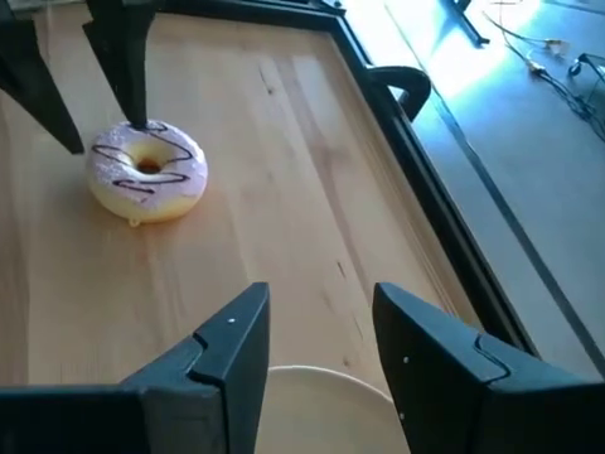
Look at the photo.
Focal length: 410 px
(1) Nearer to camera: the spot at pixel (373, 19), or the spot at pixel (308, 423)?
Solution: the spot at pixel (308, 423)
(2) which is nearer, the spot at pixel (245, 405) or the spot at pixel (286, 435)
Solution: the spot at pixel (245, 405)
(3) Depth-wise, which is further back, the spot at pixel (594, 192) or the spot at pixel (571, 313)?
Solution: the spot at pixel (594, 192)
